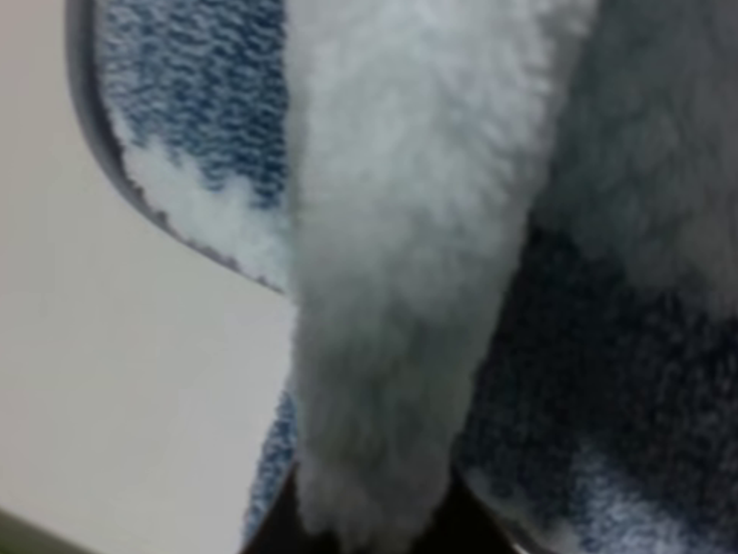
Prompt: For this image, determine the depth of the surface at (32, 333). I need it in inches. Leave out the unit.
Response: 8.9

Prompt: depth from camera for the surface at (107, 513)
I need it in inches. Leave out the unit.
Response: 9.5

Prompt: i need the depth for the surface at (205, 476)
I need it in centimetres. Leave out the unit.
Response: 22.4

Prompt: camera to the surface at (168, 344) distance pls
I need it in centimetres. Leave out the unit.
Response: 21.2

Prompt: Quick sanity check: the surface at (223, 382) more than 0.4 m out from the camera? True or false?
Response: False

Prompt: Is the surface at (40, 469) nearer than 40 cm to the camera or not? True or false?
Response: True

